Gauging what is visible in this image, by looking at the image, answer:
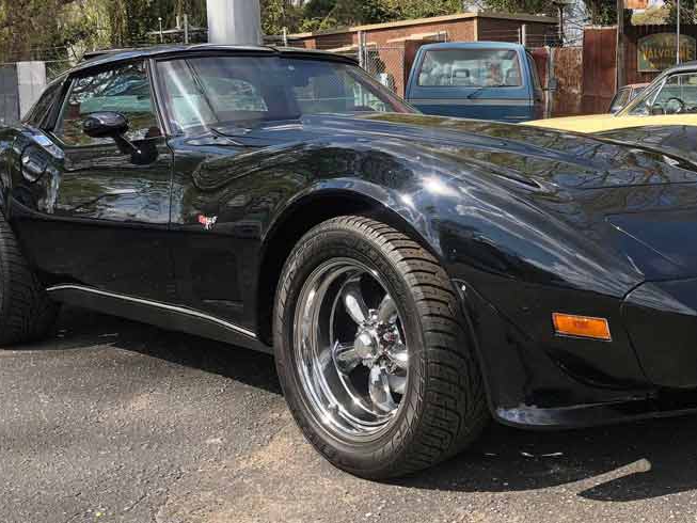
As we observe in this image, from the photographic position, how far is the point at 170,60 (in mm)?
4030

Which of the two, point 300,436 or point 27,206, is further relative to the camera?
point 27,206

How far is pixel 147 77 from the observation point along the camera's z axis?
4014 millimetres

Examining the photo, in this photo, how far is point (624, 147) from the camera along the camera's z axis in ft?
11.2

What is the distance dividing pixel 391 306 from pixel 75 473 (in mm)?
1027

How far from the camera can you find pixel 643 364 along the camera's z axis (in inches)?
95.5

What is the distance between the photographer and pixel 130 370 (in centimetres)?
420

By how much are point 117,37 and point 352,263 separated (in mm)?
19297

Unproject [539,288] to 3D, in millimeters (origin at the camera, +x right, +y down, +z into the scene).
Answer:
(459, 66, 2483)

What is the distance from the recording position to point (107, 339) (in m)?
4.75

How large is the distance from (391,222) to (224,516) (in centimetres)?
88

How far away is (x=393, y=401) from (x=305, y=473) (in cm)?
32

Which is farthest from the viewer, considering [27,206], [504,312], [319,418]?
[27,206]

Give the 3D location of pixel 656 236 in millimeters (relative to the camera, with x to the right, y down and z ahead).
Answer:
(781, -64, 2591)

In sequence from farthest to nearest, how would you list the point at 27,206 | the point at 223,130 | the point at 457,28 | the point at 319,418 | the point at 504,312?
the point at 457,28 > the point at 27,206 > the point at 223,130 > the point at 319,418 > the point at 504,312

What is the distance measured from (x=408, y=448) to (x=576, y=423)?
0.47m

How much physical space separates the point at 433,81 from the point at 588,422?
10.2m

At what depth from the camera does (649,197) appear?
9.29 feet

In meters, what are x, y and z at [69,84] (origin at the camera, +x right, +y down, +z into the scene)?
(-1.18, -0.75, 4.58)

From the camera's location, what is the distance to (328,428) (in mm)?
3014

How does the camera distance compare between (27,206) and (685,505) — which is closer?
(685,505)

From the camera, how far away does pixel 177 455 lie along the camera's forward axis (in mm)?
3198

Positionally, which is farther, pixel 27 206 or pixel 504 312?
pixel 27 206
